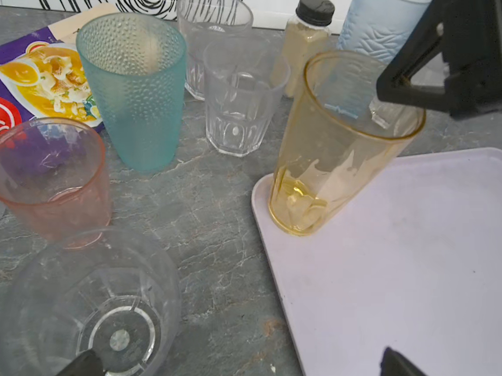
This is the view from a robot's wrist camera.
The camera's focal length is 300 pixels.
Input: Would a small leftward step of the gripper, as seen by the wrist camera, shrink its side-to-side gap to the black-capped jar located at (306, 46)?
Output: no
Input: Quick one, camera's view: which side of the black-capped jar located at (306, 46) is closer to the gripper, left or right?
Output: left
